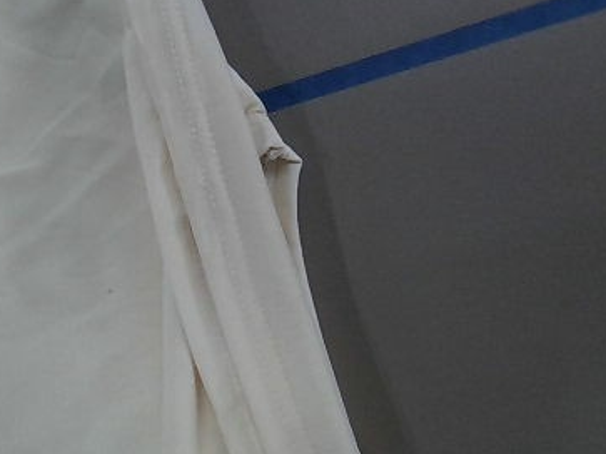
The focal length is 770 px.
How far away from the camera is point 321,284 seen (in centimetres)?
32.4

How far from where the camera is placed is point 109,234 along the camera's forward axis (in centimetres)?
34.5

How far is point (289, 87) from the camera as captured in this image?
33.2 centimetres

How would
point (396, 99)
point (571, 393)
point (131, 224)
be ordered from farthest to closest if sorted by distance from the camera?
point (131, 224) > point (396, 99) > point (571, 393)

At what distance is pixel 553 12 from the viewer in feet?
1.018

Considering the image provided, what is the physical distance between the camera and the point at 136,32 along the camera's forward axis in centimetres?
32.9

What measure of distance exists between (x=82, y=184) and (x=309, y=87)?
113 mm

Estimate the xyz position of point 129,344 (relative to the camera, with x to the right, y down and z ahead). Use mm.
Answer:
(-77, 52, 337)

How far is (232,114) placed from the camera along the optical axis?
31.6 cm

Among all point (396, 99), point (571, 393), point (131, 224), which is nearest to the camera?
point (571, 393)

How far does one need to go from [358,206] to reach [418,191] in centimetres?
2.5

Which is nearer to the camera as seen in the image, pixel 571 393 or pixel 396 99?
pixel 571 393

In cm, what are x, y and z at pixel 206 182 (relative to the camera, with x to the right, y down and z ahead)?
(-3.9, -1.8, 31.3)

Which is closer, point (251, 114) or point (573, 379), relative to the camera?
point (573, 379)

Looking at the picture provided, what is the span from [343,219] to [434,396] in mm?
80

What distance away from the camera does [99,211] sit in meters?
0.347

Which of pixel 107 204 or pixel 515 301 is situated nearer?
pixel 515 301

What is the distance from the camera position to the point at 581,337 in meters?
0.300

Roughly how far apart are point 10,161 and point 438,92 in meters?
0.196

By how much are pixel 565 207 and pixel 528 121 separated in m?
0.036

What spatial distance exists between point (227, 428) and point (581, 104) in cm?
18.8

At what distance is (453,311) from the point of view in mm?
310

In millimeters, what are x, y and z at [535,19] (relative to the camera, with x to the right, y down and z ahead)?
(90, -81, 311)
